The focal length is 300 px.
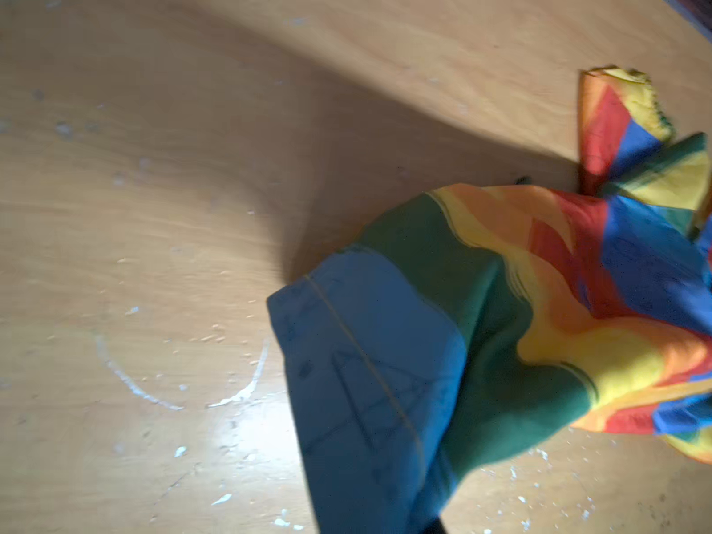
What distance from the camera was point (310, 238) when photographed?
22.4 cm

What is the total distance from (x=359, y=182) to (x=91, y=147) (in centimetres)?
16.1

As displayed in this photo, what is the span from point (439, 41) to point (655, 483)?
595mm

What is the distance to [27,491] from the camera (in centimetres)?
18.8

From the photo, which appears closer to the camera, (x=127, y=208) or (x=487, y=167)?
(x=127, y=208)

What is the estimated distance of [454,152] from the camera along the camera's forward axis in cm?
25.4

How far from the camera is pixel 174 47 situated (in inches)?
7.67

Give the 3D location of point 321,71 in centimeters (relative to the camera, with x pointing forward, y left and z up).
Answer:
(21.9, 2.4, 13.0)

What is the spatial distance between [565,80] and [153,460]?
0.454 meters

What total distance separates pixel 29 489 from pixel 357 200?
0.259 m

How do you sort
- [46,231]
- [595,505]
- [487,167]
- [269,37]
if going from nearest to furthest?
[46,231] → [269,37] → [487,167] → [595,505]

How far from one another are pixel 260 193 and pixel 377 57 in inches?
5.18

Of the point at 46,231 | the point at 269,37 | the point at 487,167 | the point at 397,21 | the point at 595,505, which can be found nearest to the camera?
the point at 46,231

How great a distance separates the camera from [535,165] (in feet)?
0.918

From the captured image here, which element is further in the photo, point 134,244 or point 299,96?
point 299,96

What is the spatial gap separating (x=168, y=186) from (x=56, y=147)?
54mm

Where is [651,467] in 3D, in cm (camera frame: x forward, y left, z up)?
(37.4, -40.8, -25.9)

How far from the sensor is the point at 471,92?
255 millimetres

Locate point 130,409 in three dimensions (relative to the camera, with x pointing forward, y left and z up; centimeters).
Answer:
(20.0, 14.1, -8.4)

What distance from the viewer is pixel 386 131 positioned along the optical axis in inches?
9.28

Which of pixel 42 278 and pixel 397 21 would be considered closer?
pixel 42 278

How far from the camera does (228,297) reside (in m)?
0.212

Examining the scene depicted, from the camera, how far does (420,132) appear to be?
9.59 inches
